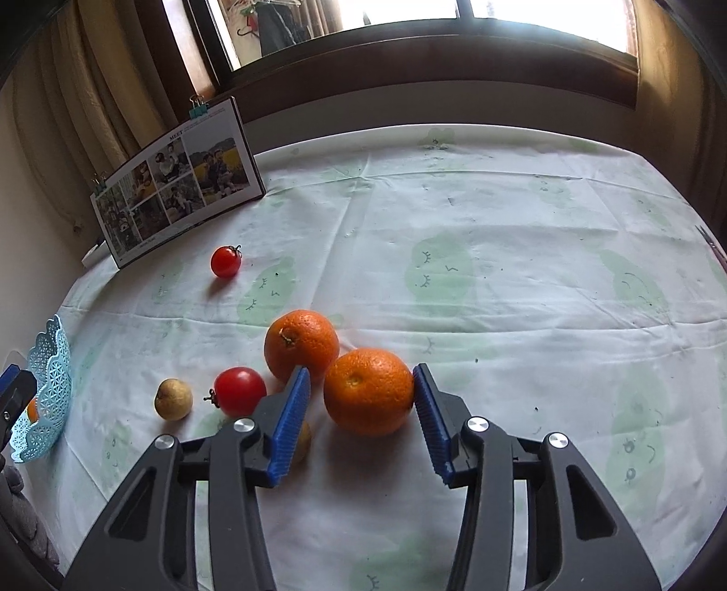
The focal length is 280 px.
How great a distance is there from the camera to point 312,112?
55.9 centimetres

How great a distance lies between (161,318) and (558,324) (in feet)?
1.022

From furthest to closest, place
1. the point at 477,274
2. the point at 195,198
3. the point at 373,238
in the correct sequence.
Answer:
the point at 195,198 → the point at 373,238 → the point at 477,274

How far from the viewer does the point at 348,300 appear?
17.5 centimetres

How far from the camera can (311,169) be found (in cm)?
33.2

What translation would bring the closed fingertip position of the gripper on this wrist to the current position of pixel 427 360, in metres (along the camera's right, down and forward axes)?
(0.033, -0.006, 0.008)

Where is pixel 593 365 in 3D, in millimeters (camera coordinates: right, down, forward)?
(123, 35, 106)

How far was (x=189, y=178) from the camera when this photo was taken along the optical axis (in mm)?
292

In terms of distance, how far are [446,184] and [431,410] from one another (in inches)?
8.60

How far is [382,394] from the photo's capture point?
3.99 inches

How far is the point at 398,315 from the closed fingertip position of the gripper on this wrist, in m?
0.046

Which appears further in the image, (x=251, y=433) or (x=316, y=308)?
(x=316, y=308)

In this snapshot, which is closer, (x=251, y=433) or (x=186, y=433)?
(x=251, y=433)

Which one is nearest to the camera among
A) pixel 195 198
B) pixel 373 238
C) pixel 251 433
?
pixel 251 433

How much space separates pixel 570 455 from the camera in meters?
0.054

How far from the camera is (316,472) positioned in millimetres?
111

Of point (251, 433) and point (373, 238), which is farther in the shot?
point (373, 238)

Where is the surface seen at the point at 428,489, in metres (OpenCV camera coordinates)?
(0.028, 0.080, 0.096)

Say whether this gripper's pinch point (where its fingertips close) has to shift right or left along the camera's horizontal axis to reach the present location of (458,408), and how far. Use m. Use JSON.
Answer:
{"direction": "right", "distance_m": 0.032}

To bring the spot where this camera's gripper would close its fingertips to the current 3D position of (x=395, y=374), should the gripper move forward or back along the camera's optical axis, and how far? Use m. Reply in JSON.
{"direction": "back", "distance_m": 0.022}

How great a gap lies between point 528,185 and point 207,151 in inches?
14.53

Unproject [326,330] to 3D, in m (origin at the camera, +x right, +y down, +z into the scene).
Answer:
(-0.017, 0.015, 0.134)

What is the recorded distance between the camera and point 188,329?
19.4cm

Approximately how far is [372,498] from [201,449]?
74 mm

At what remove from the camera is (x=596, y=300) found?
128mm

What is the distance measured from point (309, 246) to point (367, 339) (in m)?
0.106

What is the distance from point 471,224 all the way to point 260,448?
0.648 ft
